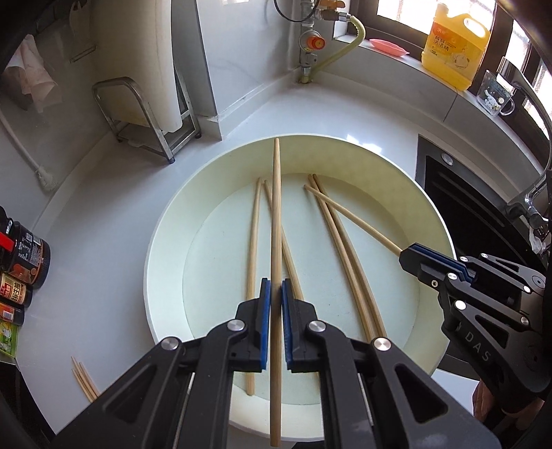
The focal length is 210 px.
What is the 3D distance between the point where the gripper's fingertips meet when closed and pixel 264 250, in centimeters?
8.8

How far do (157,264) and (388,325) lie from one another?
230mm

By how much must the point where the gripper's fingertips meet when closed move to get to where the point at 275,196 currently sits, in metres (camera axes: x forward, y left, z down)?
(0.024, 0.000, -0.061)

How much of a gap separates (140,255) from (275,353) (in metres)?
0.23

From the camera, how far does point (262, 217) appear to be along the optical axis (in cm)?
23.3

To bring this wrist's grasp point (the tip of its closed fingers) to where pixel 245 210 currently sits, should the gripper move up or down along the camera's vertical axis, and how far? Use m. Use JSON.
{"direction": "up", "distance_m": 0.058}

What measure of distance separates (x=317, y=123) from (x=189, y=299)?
0.36 meters

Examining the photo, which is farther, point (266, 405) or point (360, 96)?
point (360, 96)

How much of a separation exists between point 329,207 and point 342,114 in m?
0.27

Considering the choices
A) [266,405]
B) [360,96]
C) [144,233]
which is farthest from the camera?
[360,96]

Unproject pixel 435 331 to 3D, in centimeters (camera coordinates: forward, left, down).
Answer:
(14.2, -15.3, 9.6)

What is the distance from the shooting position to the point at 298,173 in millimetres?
260

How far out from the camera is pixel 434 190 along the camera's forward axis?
37.3 cm

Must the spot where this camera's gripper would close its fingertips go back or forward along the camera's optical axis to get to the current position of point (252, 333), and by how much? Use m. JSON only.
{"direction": "back", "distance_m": 0.054}

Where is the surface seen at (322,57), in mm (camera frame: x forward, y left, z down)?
(362, -110, -407)

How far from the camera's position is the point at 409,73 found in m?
0.30

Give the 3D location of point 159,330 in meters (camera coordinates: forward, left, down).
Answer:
(0.133, 0.090, 0.077)

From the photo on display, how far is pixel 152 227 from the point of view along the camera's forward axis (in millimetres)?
261

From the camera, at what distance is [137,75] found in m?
0.17

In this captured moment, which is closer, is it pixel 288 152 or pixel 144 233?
pixel 288 152

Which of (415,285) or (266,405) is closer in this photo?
(266,405)

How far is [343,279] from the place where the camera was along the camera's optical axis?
0.20 m

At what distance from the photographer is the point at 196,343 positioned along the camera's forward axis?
7.0cm

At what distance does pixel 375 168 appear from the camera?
0.721 feet

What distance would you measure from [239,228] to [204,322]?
0.349ft

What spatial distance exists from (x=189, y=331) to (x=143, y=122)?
1.014 ft

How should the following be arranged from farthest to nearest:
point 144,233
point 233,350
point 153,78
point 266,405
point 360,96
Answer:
point 360,96, point 144,233, point 153,78, point 266,405, point 233,350
